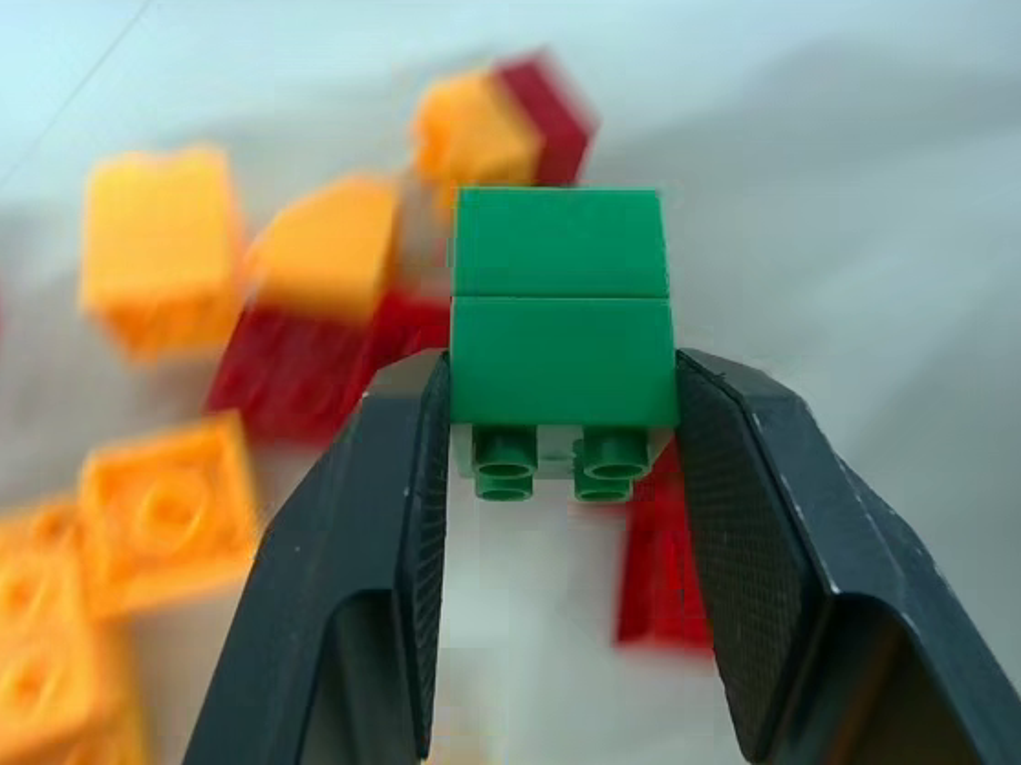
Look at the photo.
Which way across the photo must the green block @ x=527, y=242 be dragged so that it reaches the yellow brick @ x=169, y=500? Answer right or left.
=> Left.
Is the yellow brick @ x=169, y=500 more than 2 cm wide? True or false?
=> True.
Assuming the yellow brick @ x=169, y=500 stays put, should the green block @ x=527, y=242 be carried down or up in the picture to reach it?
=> Down.
